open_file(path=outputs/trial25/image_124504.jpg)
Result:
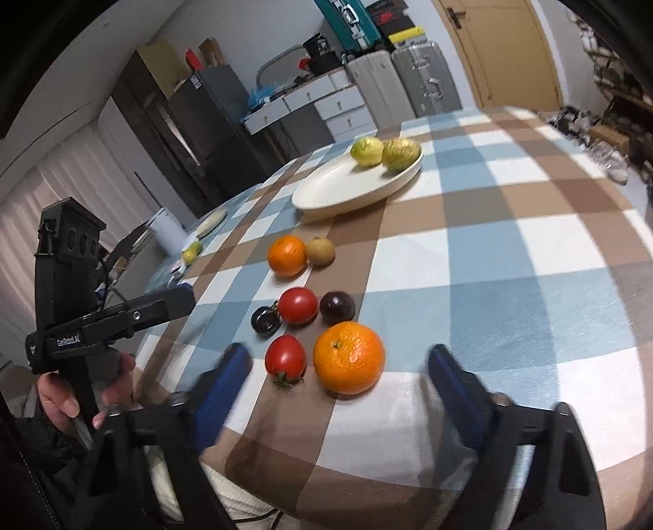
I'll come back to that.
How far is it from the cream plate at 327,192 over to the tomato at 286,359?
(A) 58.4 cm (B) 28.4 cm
(B) 28.4 cm
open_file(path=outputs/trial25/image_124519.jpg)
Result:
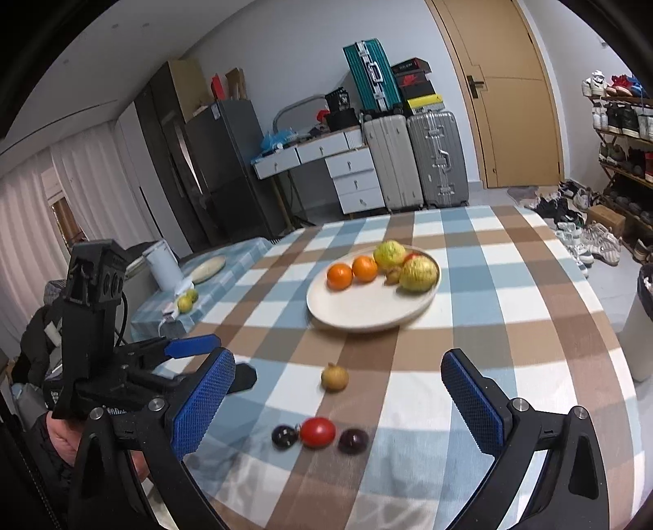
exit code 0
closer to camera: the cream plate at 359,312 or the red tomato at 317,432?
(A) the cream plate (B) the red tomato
(B) the red tomato
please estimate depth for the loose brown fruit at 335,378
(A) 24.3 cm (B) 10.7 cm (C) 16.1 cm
(A) 24.3 cm
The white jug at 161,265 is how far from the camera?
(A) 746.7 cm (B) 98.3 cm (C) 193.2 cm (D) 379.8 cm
(B) 98.3 cm
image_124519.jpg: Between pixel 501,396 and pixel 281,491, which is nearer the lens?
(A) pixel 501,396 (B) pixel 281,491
(A) pixel 501,396
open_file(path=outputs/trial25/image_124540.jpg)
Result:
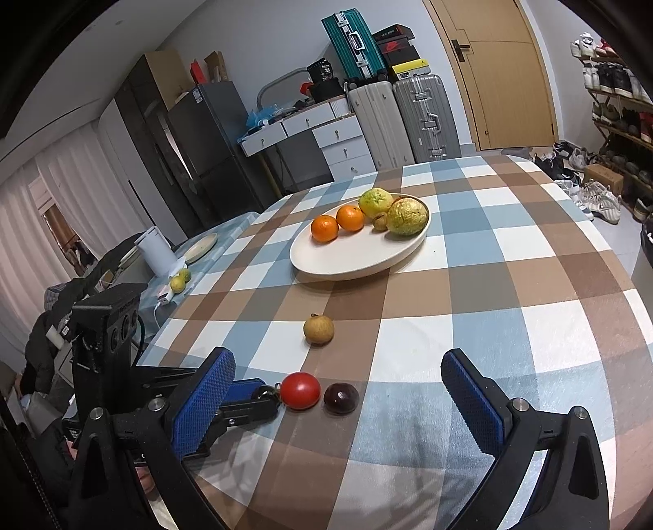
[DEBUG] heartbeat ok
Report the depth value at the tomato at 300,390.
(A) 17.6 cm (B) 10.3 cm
(A) 17.6 cm
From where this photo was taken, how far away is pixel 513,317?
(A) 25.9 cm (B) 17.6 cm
(B) 17.6 cm
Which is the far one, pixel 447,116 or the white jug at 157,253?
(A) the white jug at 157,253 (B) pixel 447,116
(B) pixel 447,116
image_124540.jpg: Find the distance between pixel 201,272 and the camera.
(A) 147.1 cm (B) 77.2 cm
(B) 77.2 cm
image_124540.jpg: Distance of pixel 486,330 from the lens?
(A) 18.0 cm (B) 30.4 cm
(A) 18.0 cm
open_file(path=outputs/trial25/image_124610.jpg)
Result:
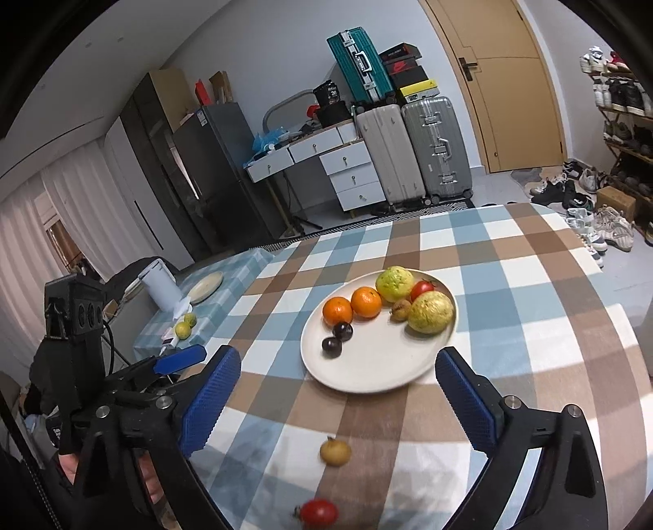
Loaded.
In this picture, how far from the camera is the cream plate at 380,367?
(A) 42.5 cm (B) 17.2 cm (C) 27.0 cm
(C) 27.0 cm
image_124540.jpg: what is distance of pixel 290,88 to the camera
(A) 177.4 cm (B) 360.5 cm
(A) 177.4 cm
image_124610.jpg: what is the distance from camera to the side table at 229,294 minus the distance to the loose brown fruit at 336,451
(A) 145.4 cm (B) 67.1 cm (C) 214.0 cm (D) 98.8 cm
(B) 67.1 cm
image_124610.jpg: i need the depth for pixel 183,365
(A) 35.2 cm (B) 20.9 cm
(B) 20.9 cm
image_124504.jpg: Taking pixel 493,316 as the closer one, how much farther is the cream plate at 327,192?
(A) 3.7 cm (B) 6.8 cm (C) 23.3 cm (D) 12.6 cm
(C) 23.3 cm
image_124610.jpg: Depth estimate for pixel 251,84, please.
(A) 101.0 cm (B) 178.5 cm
(B) 178.5 cm
